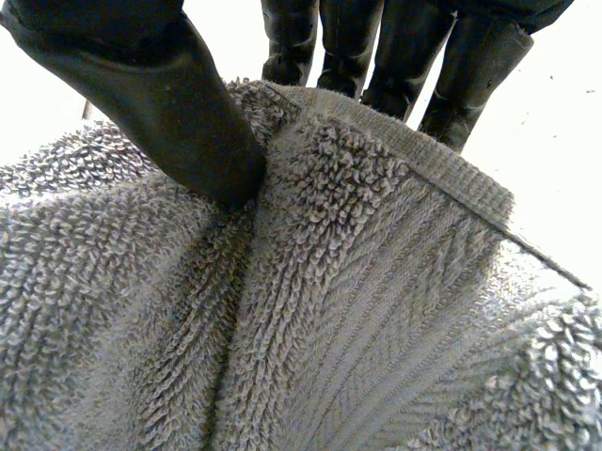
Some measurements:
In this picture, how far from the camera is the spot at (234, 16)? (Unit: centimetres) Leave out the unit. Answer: 75.5
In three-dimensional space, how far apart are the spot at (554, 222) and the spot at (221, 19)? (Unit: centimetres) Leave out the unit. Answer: 73.6
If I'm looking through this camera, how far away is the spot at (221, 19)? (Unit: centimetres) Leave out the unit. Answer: 76.7
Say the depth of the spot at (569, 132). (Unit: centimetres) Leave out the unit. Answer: 58.0
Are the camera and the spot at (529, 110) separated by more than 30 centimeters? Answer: Yes
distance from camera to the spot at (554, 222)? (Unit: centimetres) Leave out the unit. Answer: 59.9
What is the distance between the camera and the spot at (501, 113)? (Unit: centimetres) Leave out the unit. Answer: 61.0
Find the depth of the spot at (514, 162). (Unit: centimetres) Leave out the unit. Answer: 61.2
